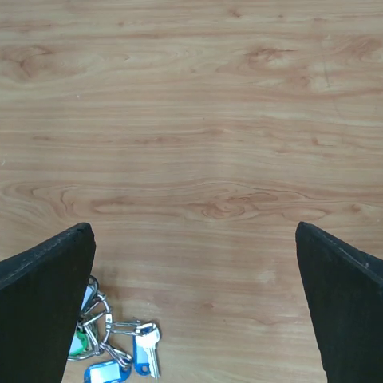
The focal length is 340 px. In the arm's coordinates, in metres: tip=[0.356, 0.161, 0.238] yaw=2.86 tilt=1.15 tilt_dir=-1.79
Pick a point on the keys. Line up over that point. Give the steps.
Keys: pixel (141, 355)
Going straight down, the gripper lands at: (219, 262)
Error right in the image ≈ -0.082 m
Error up in the image ≈ -0.092 m
Image right, in the arm's axes = (cos(yaw), sin(yaw)) = (cos(2.86), sin(2.86)) = (-0.961, 0.278)
Image up, in the arm's axes = (-sin(yaw), cos(yaw)) = (-0.278, -0.961)
Move = error right * image right + error up * image up = -0.082 * (-0.961, 0.278) + (-0.092) * (-0.278, -0.961) = (0.104, 0.066) m
Goal = tip + move = (0.356, 0.161) + (0.104, 0.066) = (0.460, 0.227) m
Distance to move = sqrt(0.104^2 + 0.066^2) = 0.123 m
Lined up before the move (within 0.02 m)? 0.123 >= 0.02, so no
